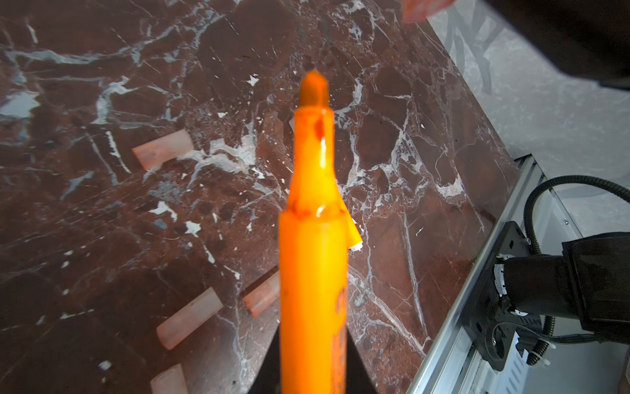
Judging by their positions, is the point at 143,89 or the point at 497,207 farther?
the point at 497,207

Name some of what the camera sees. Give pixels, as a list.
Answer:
- held orange pen (312, 239)

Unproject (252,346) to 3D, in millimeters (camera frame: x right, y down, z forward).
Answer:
(-44, 101, 159)

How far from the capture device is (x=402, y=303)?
0.741 ft

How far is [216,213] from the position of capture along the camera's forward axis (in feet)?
0.566

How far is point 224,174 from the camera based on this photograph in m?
0.183

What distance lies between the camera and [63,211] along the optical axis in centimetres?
13.5

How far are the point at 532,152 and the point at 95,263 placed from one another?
0.686 metres

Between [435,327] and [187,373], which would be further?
[435,327]

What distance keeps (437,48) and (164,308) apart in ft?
1.750

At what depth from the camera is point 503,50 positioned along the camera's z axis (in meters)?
0.424

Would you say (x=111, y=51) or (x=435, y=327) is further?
(x=435, y=327)

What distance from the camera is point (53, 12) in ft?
0.525

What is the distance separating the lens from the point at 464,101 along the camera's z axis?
0.401 metres

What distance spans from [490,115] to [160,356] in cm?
64.2

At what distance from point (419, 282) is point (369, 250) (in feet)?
0.236

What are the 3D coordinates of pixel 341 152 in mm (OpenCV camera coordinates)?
(30, -44, 243)

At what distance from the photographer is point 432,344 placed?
0.751 feet
